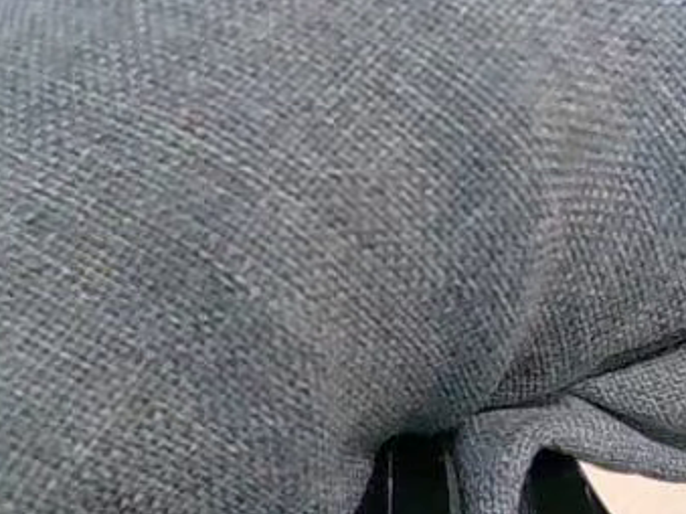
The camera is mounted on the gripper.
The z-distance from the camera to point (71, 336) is 6.5 centimeters.
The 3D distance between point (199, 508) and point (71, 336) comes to 1.7 centimeters.
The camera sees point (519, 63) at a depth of 7.1 centimeters.
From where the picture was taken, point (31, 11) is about 7.5 centimeters away.
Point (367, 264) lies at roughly 7.0 centimeters from the camera.
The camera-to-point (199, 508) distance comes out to 6.7 centimeters.
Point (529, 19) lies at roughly 7.2 centimeters from the camera.
